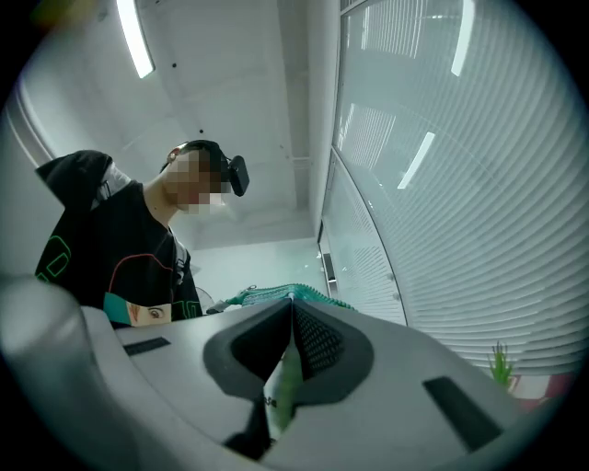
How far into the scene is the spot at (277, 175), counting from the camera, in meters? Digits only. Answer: 2.52
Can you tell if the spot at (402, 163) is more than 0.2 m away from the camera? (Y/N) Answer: Y
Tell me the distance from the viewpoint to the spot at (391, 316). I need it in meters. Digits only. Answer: 0.57
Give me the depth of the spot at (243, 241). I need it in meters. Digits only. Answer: 2.91
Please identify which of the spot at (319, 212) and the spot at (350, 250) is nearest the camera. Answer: spot at (350, 250)
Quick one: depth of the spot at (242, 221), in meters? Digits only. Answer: 3.19
